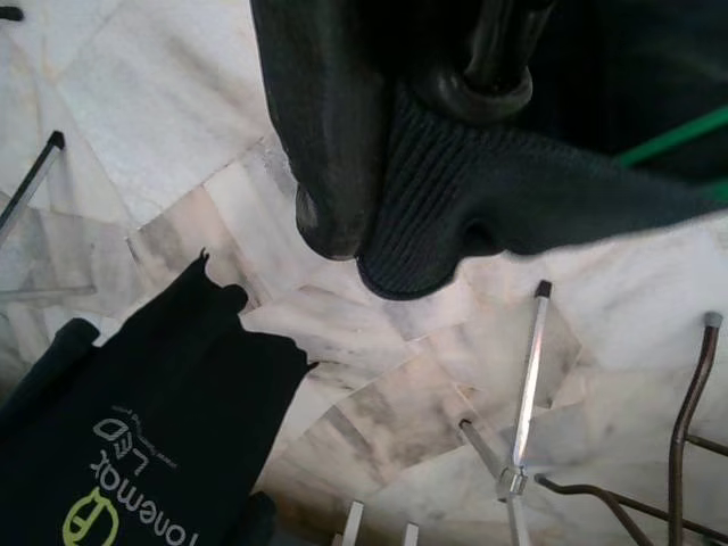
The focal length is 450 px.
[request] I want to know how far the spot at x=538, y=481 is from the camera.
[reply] The camera is 1.116m from the spot at x=538, y=481.
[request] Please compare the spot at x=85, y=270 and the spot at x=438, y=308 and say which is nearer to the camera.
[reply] That's the spot at x=438, y=308.
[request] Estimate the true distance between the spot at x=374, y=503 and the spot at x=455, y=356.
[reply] Just about 0.673m.
